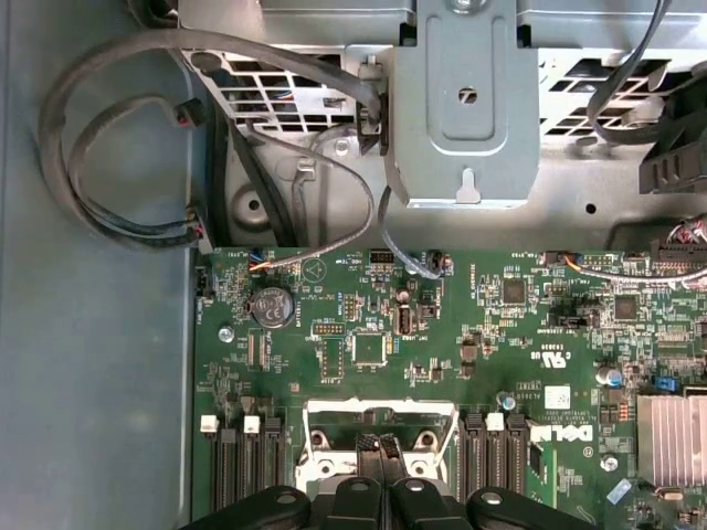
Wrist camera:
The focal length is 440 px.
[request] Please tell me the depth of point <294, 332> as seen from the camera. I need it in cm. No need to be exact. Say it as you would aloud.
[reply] Twenty-two centimetres
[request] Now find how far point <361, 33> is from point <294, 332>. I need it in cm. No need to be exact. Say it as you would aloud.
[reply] Fourteen centimetres
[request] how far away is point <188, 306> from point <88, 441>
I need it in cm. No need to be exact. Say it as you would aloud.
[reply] Nine centimetres
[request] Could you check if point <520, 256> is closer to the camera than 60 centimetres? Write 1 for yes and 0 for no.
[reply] 1
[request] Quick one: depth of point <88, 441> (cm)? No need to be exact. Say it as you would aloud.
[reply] Fourteen centimetres
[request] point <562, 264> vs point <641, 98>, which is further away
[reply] Point <562, 264>
